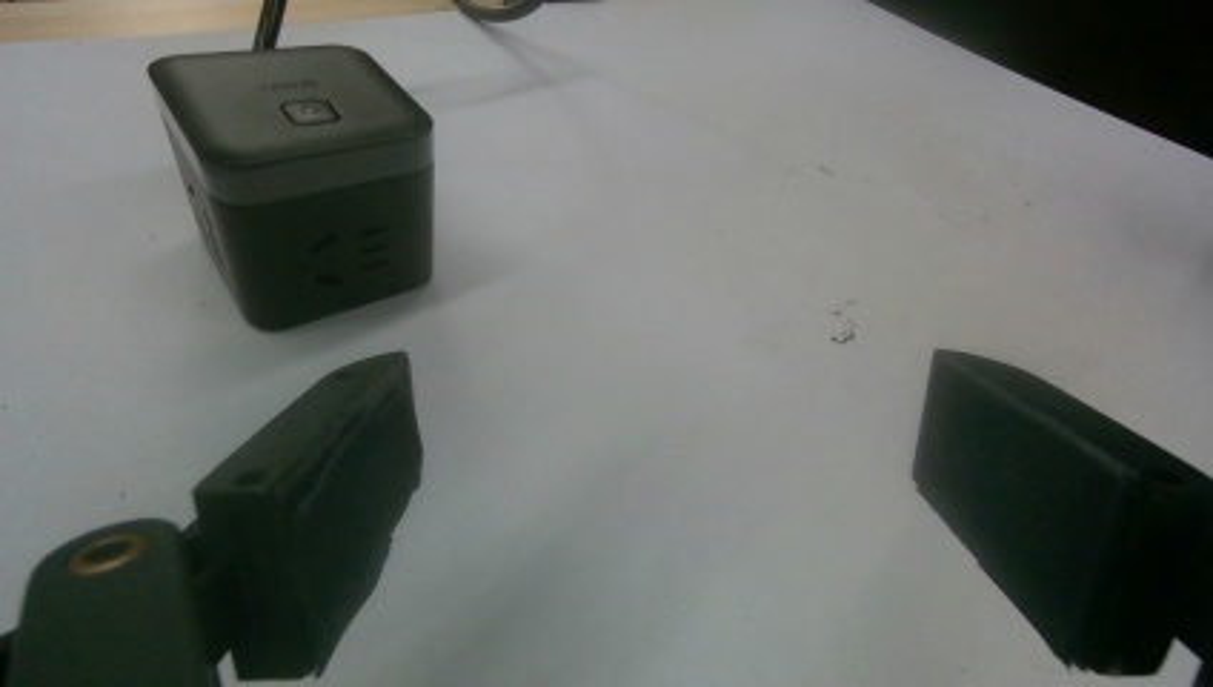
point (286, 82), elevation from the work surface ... 5.8 cm
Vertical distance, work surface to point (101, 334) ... 0.0 cm
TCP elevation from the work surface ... 6.5 cm
